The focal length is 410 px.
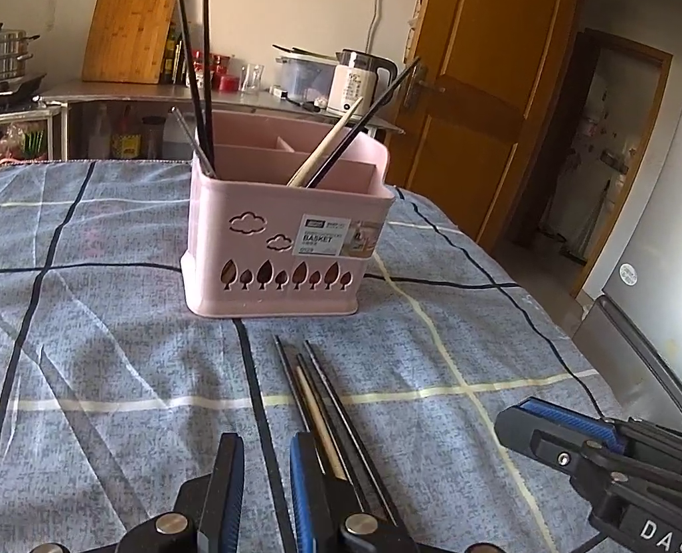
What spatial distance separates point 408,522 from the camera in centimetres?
19.8

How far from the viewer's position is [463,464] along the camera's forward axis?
24.4cm

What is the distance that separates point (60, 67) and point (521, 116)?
1939 millimetres

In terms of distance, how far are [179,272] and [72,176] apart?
0.28m

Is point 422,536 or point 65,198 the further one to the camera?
point 65,198

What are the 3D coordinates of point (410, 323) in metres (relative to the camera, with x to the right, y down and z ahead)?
(0.062, 0.041, 0.358)

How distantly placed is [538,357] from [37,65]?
5.931 feet

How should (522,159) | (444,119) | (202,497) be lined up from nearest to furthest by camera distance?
(202,497) < (444,119) < (522,159)

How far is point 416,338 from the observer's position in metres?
0.34

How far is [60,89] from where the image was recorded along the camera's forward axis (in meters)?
1.04

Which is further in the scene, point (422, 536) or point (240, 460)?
point (422, 536)

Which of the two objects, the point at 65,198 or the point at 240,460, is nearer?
the point at 240,460

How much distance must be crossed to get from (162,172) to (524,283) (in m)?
2.52

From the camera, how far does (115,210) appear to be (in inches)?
15.92

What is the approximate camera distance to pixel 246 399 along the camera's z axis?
241mm

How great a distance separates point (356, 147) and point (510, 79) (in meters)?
1.57

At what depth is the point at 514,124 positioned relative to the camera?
166.1 cm

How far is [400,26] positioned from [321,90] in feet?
1.97

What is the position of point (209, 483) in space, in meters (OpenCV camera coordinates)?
(-0.031, 0.051, 0.087)

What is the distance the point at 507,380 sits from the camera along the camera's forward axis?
33.7 cm

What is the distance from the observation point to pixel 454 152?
164.0 centimetres

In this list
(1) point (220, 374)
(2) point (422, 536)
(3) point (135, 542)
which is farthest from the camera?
(1) point (220, 374)

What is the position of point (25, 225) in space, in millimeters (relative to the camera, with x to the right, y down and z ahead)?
(-322, -67, 332)
